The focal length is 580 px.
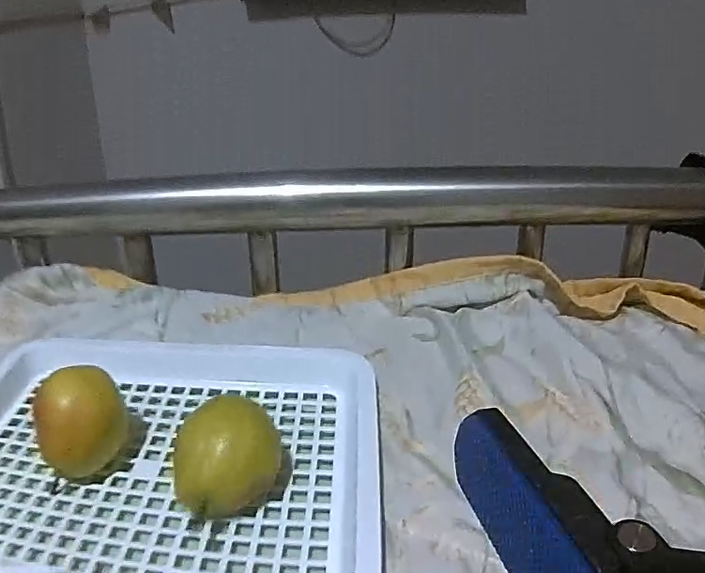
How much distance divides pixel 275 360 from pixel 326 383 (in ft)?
0.153

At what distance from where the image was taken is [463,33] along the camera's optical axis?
1464 millimetres

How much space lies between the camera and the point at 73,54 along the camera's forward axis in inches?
54.63

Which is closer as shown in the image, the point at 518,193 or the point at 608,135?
the point at 518,193

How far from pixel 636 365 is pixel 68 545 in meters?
0.468

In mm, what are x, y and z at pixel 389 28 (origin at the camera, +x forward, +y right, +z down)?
(1464, 126, -689)

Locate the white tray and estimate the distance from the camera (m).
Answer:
(356,567), 0.290 m

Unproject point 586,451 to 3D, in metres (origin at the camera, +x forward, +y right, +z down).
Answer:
(0.400, 0.181, 0.123)

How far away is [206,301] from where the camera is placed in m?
0.569

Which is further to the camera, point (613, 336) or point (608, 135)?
point (608, 135)

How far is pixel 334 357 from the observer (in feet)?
1.573

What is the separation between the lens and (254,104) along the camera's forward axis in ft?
5.129

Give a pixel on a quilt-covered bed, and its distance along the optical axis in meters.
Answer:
(637, 426), 0.413 meters

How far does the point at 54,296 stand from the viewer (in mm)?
565

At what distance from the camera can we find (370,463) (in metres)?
0.365

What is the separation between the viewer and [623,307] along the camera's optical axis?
558 millimetres

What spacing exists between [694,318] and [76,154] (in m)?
1.515

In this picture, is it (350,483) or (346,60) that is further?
(346,60)

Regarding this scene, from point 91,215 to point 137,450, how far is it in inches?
11.44
